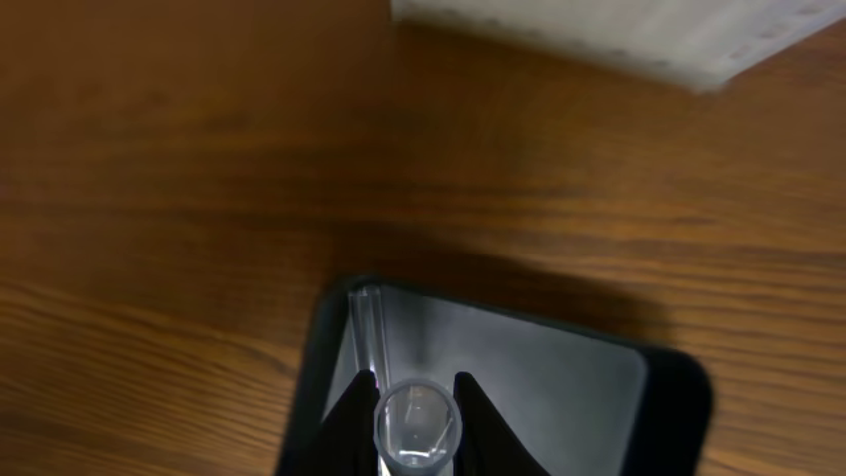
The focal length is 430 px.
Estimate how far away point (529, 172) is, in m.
0.237
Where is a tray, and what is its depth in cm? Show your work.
Location: (674, 396)
Edges: (302, 373), (707, 379)
Size in the image = √((707 − 302)² + (379 − 373)²) = 405 px
Physical size ≈ 18.4 cm
Depth = focal length × physical size ÷ size in the image = 430 × 18.4 ÷ 405 = 19.5 cm
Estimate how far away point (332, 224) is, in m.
0.238
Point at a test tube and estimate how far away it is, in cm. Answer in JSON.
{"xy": [417, 423], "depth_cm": 8.6}
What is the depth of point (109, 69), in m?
0.244
